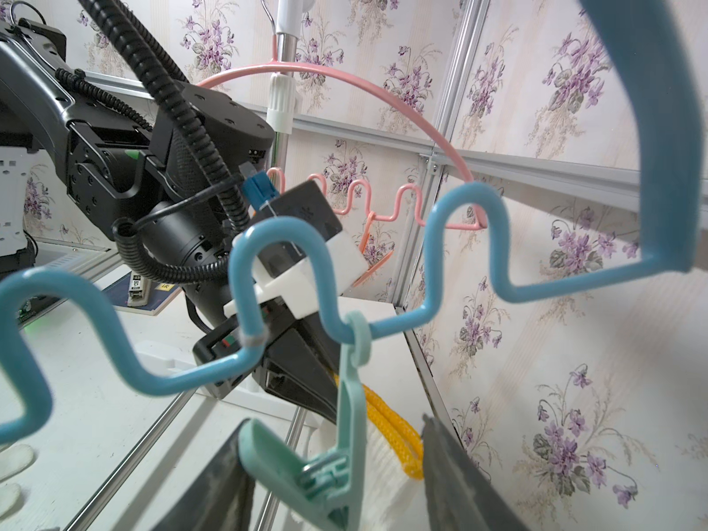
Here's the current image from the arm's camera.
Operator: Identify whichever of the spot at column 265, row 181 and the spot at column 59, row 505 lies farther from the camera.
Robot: The spot at column 59, row 505.
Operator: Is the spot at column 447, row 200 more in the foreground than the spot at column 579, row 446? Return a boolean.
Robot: True
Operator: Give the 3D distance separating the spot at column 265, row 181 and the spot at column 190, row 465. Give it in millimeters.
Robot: 372 mm.
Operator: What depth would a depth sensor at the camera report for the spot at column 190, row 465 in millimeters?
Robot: 348 mm.
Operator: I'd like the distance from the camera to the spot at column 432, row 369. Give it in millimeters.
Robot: 635 mm.
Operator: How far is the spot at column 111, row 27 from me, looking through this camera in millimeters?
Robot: 106 mm.
